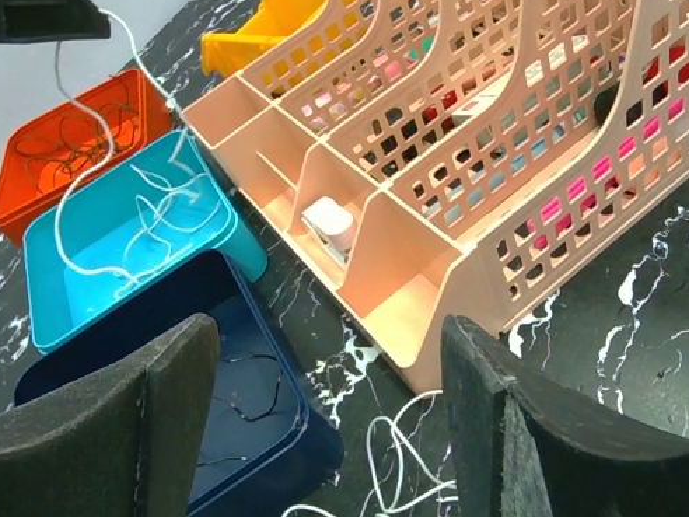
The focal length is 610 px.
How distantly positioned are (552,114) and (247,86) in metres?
0.26

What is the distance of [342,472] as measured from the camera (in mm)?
367

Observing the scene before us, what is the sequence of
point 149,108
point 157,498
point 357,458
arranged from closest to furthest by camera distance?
point 157,498 → point 357,458 → point 149,108

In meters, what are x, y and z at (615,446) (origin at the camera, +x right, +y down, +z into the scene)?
(0.029, 0.020, 0.065)

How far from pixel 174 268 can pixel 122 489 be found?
1.244ft

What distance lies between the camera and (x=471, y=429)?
0.11 meters

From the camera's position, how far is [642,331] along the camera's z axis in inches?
13.81

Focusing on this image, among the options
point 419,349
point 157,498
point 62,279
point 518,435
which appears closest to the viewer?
point 518,435

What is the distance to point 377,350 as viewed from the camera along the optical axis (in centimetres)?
41.3

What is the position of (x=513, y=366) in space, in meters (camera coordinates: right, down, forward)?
(0.029, 0.019, 0.104)

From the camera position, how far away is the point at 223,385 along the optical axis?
1.451ft

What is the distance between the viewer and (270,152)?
510 millimetres

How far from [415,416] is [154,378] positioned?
0.29 meters

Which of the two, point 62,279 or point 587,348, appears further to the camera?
point 62,279

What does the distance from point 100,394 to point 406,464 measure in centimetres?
29.1

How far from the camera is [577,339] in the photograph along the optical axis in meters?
0.36

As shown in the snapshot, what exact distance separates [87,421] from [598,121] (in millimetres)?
447

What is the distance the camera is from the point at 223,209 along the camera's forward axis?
0.57m

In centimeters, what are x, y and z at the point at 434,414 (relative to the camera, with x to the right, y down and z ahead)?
(5.5, 9.4, 36.9)

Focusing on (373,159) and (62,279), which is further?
(62,279)

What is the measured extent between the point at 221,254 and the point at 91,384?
34.9 cm

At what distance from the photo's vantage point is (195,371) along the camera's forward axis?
5.03 inches

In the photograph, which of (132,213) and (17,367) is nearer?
(17,367)
